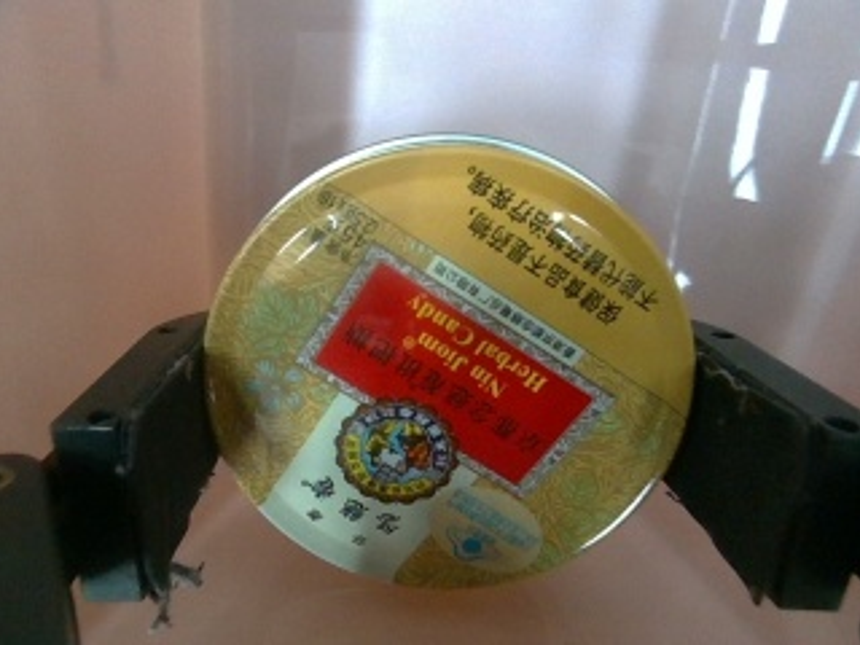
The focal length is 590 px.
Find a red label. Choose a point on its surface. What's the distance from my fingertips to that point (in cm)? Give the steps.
Where the fingertips would meet: at (421, 367), depth ≈ 11.2 cm
Red label: at (407, 350), depth ≈ 8.1 cm
Forward = object depth - fingertip depth = 8.1 - 11.2 = -3.1 cm
Right of the fingertips ≈ -0.4 cm
Down from the fingertips ≈ -0.5 cm
Total distance = √(forward² + right² + down²) = √((-3.1)² + (-0.4)² + (-0.5)²) = 3.2 cm
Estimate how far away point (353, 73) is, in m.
0.127
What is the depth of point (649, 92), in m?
0.119
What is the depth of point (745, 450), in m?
0.077
